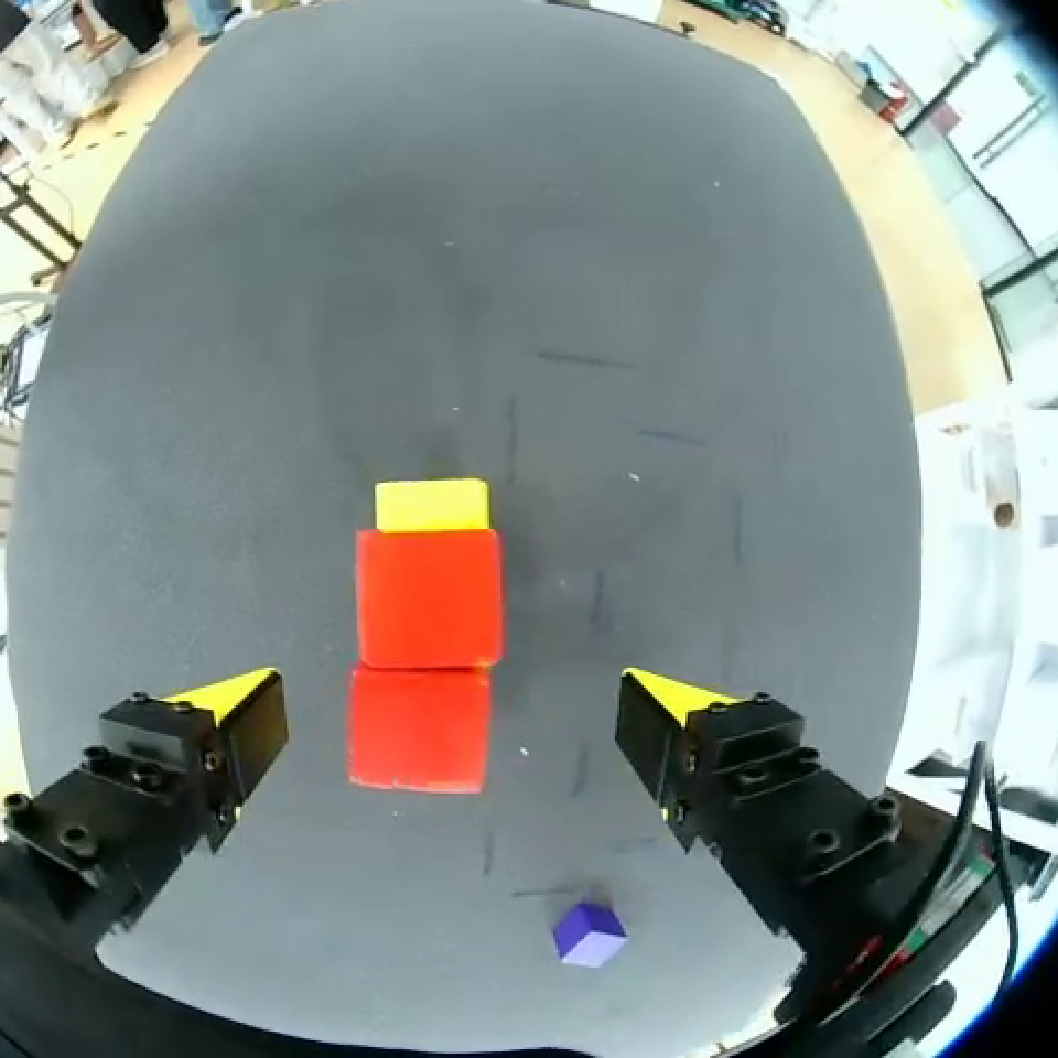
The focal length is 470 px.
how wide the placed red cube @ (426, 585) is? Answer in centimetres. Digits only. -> 3.1
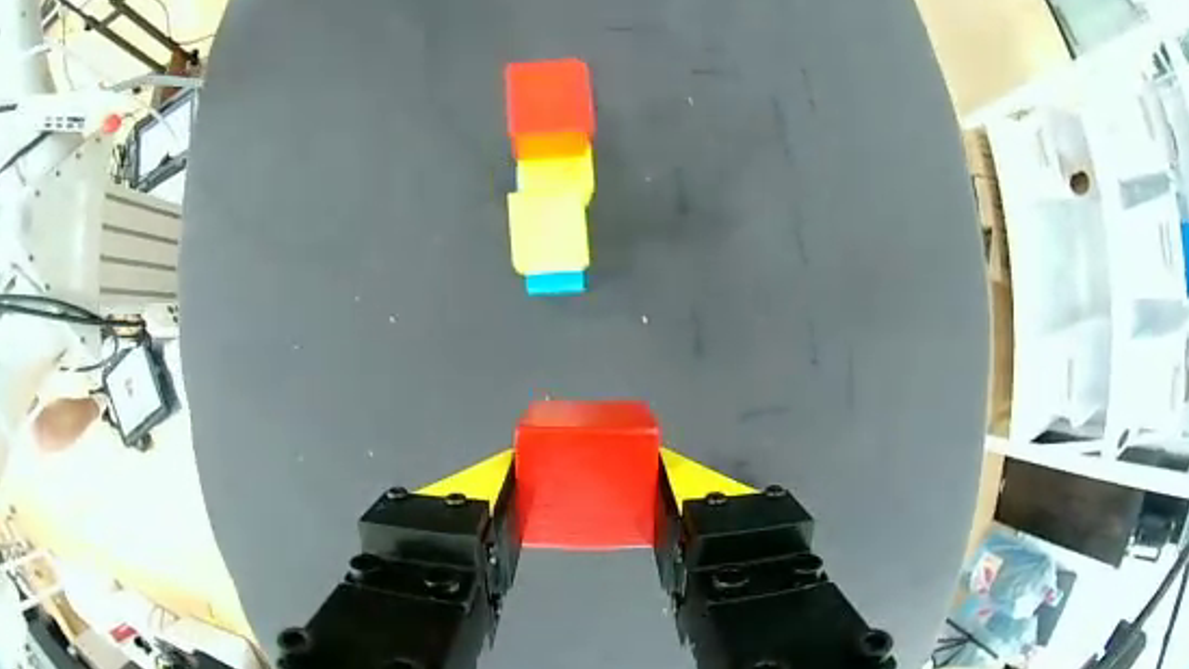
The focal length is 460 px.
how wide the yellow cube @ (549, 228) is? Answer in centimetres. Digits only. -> 3.1
